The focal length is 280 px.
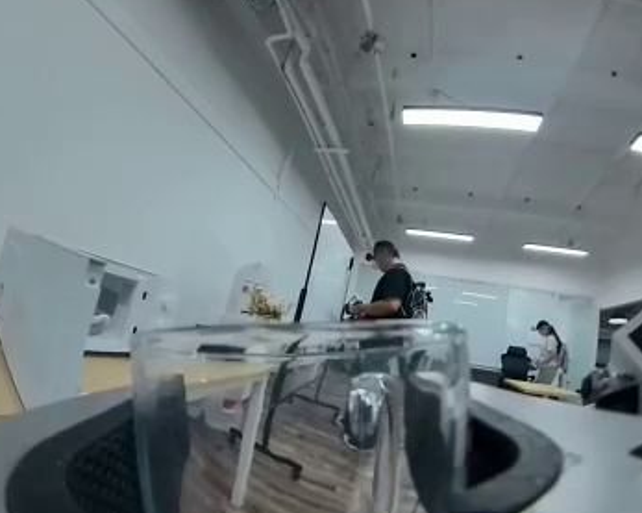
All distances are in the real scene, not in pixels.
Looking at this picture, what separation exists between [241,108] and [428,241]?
467.9 centimetres

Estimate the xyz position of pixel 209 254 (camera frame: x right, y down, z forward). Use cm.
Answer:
(-87.3, -1.1, 208.0)

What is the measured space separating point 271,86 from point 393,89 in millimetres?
1433

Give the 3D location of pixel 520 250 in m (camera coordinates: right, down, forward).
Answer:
(4.190, -0.089, 5.212)

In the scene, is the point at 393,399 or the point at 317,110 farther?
the point at 317,110

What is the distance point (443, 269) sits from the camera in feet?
17.881

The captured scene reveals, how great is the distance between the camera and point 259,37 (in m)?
2.110

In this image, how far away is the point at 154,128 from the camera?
1.417m

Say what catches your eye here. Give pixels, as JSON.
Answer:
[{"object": "clear glass cup", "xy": [304, 502]}]

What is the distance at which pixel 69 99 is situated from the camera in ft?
2.959

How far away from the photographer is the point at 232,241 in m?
2.326

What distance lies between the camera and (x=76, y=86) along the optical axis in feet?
2.997

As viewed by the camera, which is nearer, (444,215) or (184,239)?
(184,239)

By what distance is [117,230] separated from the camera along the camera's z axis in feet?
4.334

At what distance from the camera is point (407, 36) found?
2.196m

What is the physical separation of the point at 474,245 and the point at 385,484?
625.5 centimetres

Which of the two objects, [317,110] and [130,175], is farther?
[317,110]

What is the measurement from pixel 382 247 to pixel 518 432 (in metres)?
2.286
